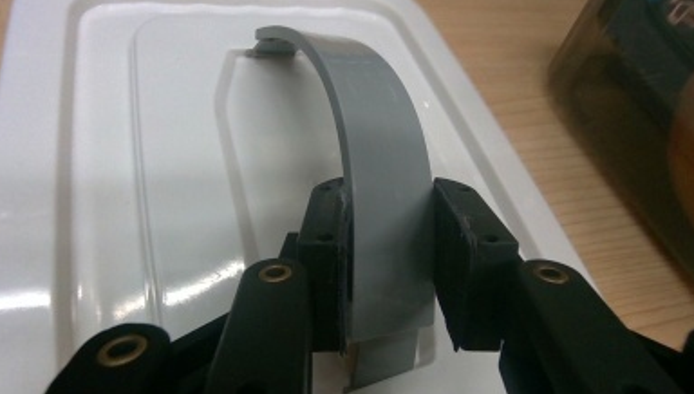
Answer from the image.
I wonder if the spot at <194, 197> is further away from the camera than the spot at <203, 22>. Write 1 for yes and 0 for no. 0
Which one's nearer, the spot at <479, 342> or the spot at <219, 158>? spot at <479, 342>
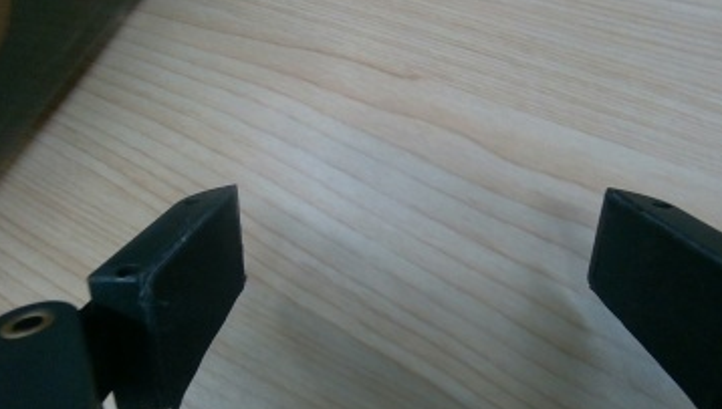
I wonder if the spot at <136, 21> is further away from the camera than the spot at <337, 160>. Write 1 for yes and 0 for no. 1
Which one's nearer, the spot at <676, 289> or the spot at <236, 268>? spot at <676, 289>
